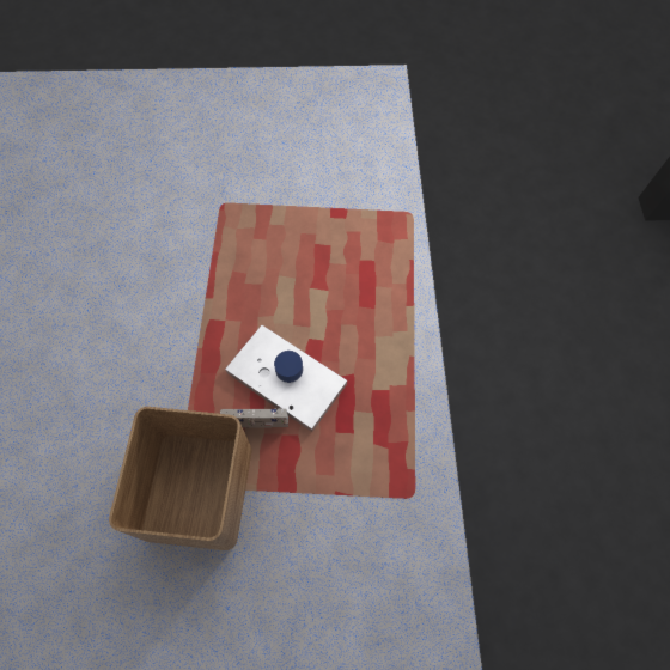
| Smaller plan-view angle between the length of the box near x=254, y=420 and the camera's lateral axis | 1° |
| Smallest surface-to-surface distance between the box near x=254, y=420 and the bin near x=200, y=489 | 0.8 inches |
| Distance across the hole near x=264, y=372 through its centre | 0.9 inches |
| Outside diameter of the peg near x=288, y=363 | 2.1 inches |
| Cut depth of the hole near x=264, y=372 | 0.4 inches |
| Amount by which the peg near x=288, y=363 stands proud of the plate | 1.3 inches |
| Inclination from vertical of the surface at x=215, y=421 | 0° |
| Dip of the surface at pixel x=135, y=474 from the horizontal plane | 90° |
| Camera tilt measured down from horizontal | 65° |
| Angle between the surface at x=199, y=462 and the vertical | 90° |
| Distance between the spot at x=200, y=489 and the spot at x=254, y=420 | 6.2 inches |
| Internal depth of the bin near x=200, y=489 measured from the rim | 6.5 inches |
